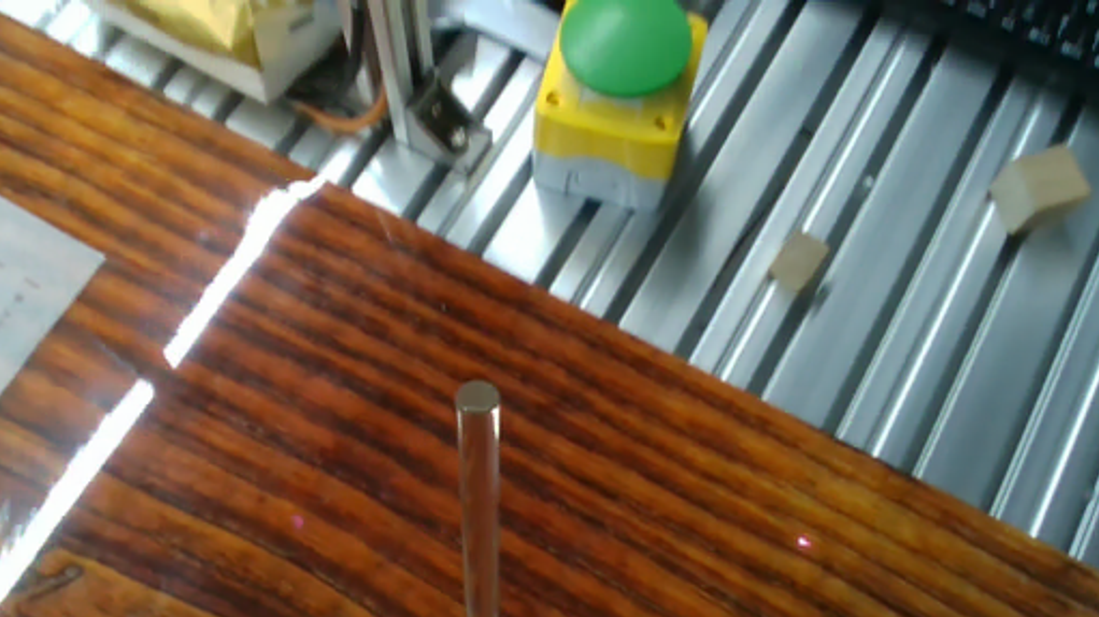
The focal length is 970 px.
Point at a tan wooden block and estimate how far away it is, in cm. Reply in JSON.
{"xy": [1039, 190], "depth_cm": 47.8}
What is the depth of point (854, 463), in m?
0.461
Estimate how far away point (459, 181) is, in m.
0.510
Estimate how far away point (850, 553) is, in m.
0.448
